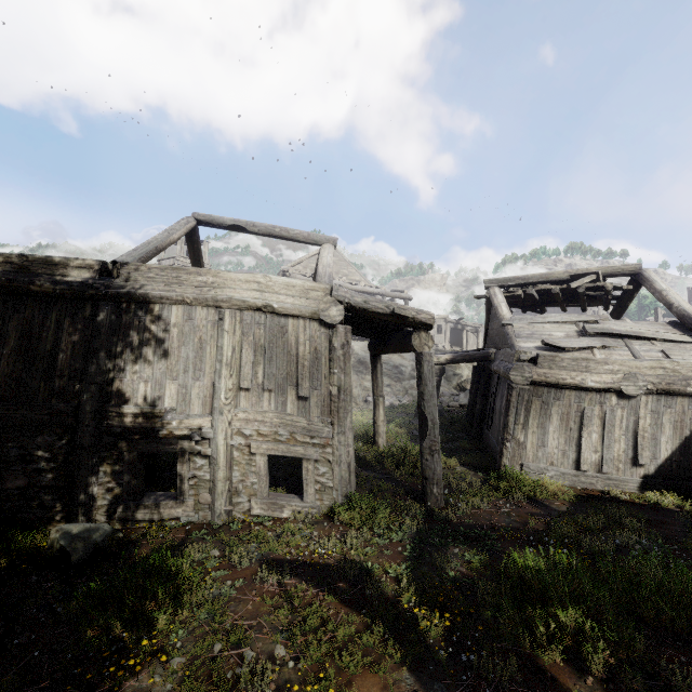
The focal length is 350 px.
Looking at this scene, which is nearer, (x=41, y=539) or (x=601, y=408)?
(x=41, y=539)

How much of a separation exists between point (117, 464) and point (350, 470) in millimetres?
4559

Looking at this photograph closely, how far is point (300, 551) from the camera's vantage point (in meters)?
5.68

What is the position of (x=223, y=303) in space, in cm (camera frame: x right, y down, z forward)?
(-256, -89, 722)

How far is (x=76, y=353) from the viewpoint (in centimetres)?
673

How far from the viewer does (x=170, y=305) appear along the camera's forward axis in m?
7.13

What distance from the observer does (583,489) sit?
857cm

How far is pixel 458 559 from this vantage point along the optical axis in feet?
18.2

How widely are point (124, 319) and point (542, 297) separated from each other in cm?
1421

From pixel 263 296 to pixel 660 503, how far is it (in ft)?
31.7

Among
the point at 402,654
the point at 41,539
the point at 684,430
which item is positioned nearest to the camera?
the point at 402,654

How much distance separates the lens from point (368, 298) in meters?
7.69

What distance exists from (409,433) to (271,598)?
10.7m

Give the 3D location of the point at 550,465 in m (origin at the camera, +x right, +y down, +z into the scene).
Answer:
(5.30, 3.09, 8.95)

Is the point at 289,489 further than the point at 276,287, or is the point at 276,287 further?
the point at 289,489

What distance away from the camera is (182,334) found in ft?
23.3

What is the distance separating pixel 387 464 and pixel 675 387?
734cm

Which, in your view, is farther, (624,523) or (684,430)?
(684,430)

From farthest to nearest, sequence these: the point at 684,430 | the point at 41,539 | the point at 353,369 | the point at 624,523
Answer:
the point at 353,369 → the point at 684,430 → the point at 624,523 → the point at 41,539

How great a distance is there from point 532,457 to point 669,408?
3.32 metres

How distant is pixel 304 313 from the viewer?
293 inches

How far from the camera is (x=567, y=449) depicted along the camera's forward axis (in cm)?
888

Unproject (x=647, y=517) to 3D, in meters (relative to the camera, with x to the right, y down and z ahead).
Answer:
(6.04, 3.44, 6.95)
